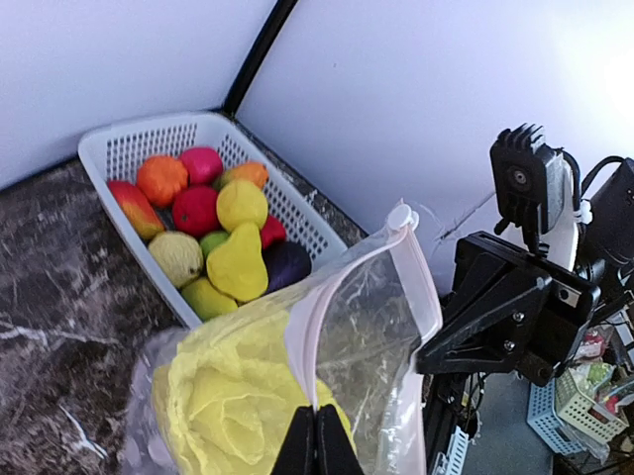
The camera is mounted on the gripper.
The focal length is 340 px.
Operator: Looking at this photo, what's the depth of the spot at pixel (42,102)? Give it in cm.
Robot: 35
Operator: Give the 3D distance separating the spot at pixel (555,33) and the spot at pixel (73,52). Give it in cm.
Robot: 79
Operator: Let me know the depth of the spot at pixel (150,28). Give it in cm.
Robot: 42
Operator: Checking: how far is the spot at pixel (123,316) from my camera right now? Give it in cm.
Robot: 36
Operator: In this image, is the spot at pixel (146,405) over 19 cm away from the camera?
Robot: yes
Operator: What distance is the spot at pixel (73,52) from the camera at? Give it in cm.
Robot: 34
